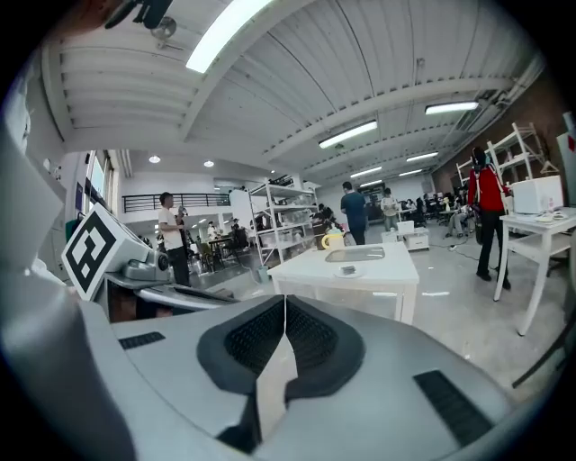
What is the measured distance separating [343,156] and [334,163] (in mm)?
369

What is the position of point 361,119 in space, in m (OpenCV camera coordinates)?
(1.503, -2.199, 2.127)

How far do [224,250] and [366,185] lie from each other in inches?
230.11

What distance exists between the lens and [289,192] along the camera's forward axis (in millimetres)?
3206

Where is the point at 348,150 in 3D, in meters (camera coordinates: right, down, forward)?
(1.884, -2.353, 3.650)

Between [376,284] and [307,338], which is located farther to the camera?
[376,284]

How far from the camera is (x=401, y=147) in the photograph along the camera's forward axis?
3.169m

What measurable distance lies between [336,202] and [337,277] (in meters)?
4.843

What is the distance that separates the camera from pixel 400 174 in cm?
418.0

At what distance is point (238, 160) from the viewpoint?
2884 mm

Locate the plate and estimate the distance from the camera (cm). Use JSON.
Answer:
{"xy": [347, 272], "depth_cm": 58.0}

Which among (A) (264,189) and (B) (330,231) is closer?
(B) (330,231)

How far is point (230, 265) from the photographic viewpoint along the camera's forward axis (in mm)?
3566

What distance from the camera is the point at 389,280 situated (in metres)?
0.439

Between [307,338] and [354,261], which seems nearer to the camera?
[307,338]

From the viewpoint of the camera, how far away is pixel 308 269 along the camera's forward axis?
2.530 feet

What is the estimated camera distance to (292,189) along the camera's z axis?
3.048 metres

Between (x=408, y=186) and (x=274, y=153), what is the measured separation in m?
5.016
